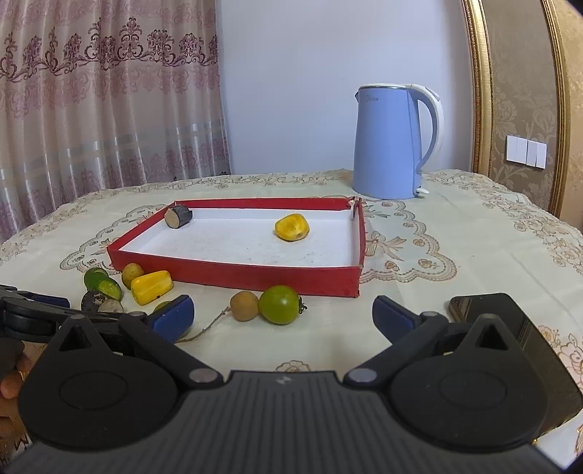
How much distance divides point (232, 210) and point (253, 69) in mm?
1082

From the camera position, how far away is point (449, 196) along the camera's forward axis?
0.501 m

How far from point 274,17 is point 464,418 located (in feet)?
4.747

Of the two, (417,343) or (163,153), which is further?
(163,153)

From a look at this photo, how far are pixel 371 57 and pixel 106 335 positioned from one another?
1.193m

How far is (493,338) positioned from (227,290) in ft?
0.804

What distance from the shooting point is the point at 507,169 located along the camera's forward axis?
0.685 m

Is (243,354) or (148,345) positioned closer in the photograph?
(148,345)

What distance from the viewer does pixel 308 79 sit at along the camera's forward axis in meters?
1.093

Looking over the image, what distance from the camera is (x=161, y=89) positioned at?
1.049 metres

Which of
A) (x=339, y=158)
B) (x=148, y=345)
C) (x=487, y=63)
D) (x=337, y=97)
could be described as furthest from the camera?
(x=339, y=158)

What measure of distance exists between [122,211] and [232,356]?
51.6 centimetres

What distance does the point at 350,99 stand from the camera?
1.044 metres

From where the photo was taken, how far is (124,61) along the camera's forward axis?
837 mm

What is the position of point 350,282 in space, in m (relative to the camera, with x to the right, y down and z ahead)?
(0.061, 0.047, 0.240)

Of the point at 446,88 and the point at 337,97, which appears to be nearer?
the point at 446,88

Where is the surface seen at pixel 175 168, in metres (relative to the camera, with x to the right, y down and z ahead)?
(-0.535, -0.310, 1.251)

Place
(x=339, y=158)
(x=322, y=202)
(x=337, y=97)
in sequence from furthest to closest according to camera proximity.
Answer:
1. (x=339, y=158)
2. (x=337, y=97)
3. (x=322, y=202)

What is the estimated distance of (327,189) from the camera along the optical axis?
574 millimetres

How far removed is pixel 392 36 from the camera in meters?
0.812

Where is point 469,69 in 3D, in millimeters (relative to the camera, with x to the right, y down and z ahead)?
(663, -572, 668)

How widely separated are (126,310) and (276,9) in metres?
1.371

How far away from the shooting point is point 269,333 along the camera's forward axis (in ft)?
0.700
